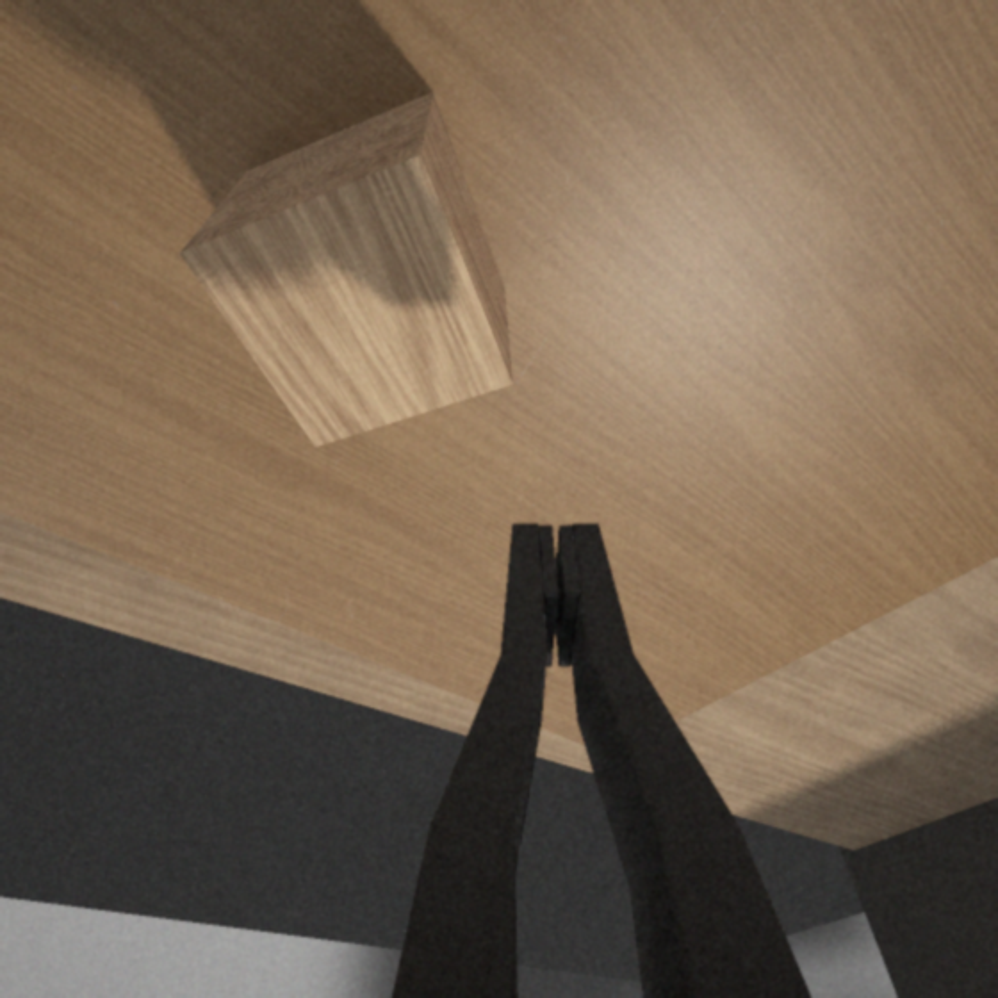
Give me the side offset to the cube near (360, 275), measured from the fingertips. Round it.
Approximately 4 cm left.
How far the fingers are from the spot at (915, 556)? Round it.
The gap is 26 cm.
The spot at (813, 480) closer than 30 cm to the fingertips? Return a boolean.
true
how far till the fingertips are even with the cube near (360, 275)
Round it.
6 cm or so.
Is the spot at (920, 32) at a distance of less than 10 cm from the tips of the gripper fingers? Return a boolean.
false
